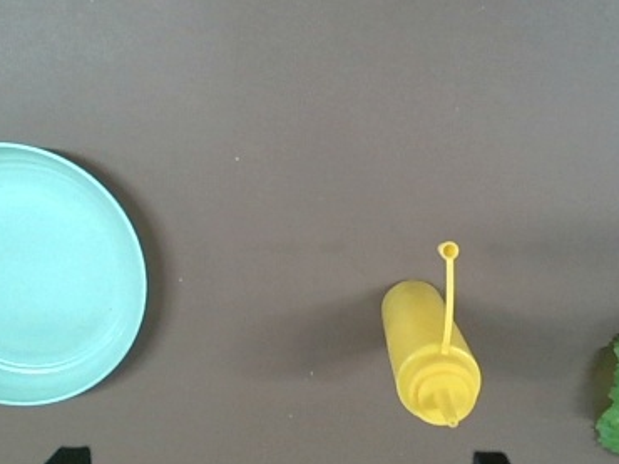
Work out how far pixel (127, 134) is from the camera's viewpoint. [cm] Around 47.9 cm.
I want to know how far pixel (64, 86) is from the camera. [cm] Around 47.4 cm.
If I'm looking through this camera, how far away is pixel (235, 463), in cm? Around 52.9 cm.
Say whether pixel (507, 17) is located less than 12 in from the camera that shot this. No.
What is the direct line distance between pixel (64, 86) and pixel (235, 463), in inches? Around 12.7 in.
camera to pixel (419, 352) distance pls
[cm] Around 36.3 cm.
